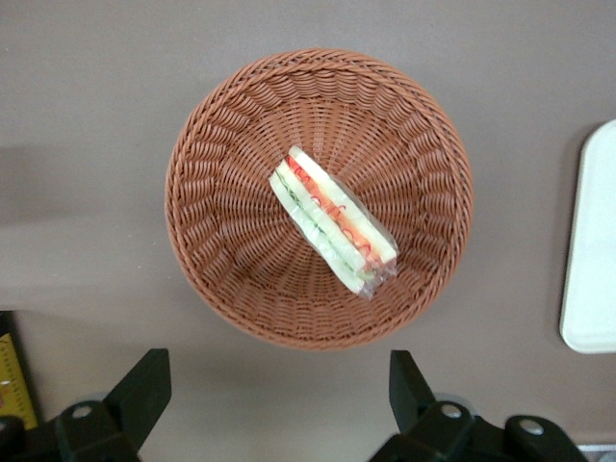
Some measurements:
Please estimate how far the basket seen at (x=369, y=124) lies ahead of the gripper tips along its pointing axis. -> 0.230 m
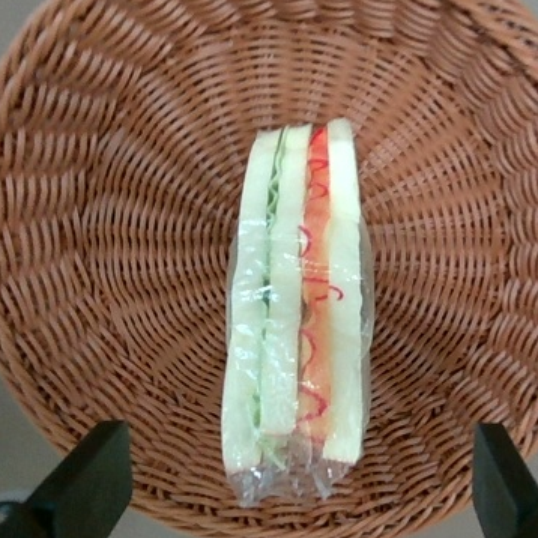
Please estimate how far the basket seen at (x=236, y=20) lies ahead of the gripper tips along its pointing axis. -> 0.138 m
